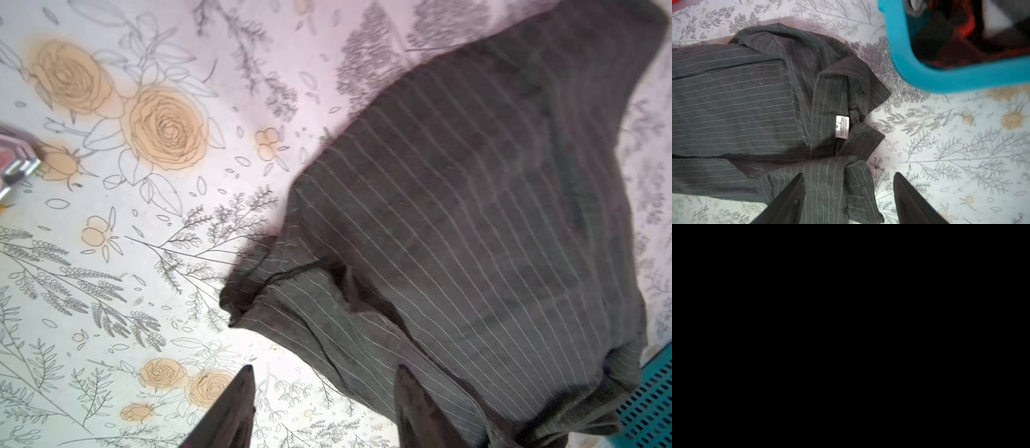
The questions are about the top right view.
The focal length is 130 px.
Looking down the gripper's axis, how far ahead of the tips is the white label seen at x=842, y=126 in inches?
3.9in.

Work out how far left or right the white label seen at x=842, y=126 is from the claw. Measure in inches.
Left 0.3in.

